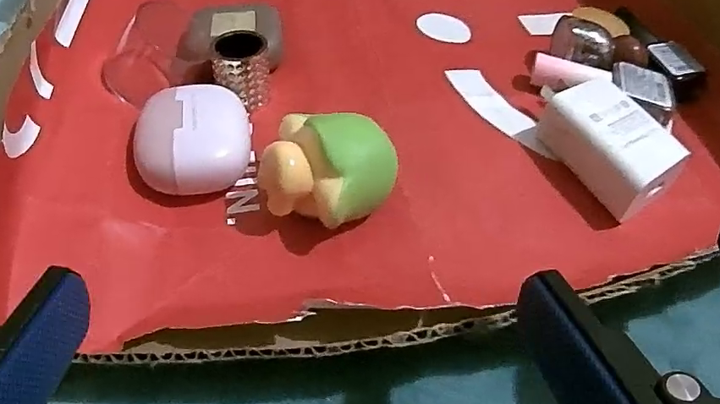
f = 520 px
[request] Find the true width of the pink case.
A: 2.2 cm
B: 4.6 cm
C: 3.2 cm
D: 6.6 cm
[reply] B
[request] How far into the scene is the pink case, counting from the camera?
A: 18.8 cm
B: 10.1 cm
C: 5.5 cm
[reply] A
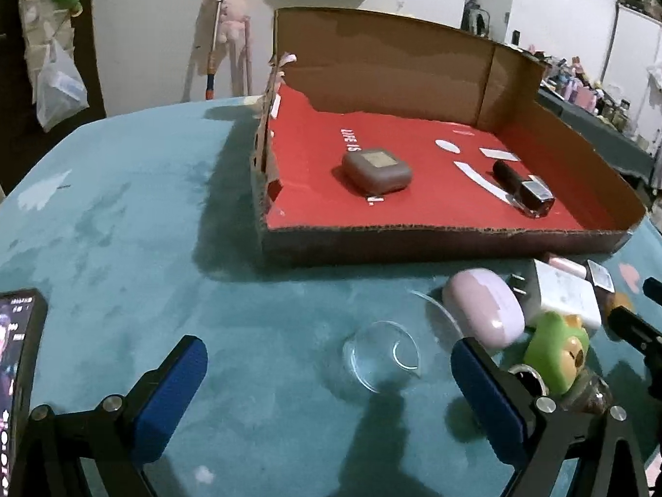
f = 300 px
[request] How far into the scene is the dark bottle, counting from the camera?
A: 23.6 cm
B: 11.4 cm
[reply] A
